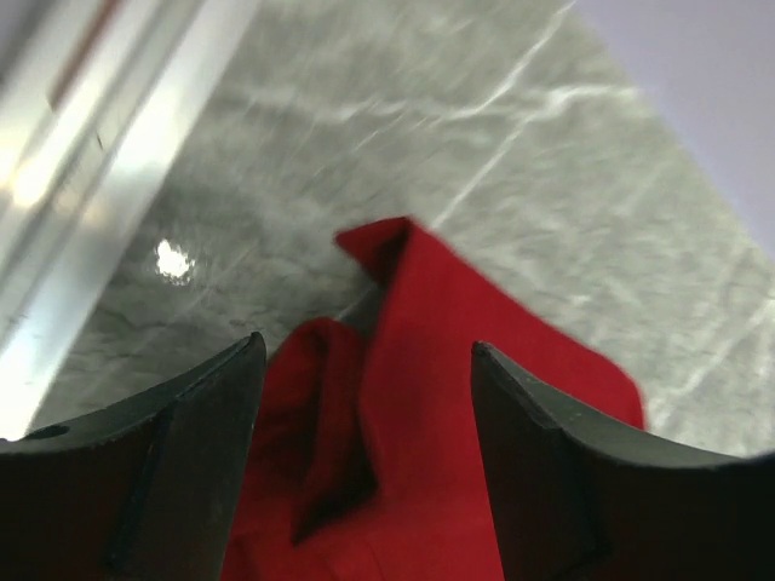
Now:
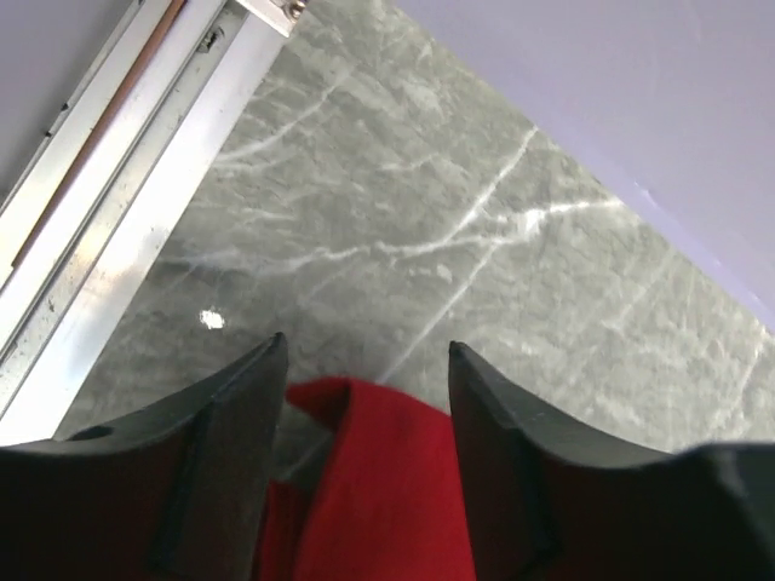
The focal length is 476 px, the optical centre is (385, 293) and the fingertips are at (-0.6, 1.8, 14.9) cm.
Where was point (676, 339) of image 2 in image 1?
[671, 231]
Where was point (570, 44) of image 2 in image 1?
out of view
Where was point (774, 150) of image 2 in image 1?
out of view
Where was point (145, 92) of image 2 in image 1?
out of view
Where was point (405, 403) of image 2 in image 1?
[450, 260]
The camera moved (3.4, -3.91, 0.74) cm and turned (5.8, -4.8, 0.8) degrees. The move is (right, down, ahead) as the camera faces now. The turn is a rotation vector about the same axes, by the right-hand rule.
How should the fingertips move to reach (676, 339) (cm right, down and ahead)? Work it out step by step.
In image 1: (671, 231)
Lens distortion: small
Corrected for the turn = (671, 231) rotated by (-5.8, 4.8, -0.8) degrees = (725, 273)
Disparity in y = 273 - 339 = -66 px
Pixels from centre = 273 - 293 = -20 px
Depth = (focal length × move down - pixels from centre × move ahead) / disparity = (476 × (-3.91) - (-20) × 0.74) / (-66) = (-1861.16 - (-14.8)) / (-66) = -1846.36 / (-66) = 28.0 cm
Right of the camera ≈ 17.3 cm
Down from the camera ≈ 2.7 cm
From the fingertips = (right, down, depth) - fingertips = (17.3, 2.7, 28.0) - (-0.6, 1.8, 14.9) = (17.9, 0.9, 13.1) cm
Would closing now pinch that exact spot? no
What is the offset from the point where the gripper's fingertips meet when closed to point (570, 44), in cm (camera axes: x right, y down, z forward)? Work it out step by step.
In image 1: out of view, so can't triangulate
Depth by eye ≈ 19.3 cm
Right of the camera ≈ 7.6 cm
Down from the camera ≈ -10.3 cm
From the fingertips = (right, down, depth) - fingertips = (7.6, -10.3, 19.3) - (-0.6, 1.8, 14.9) = (8.2, -12.1, 4.4) cm
Would closing now pinch that exact spot? no
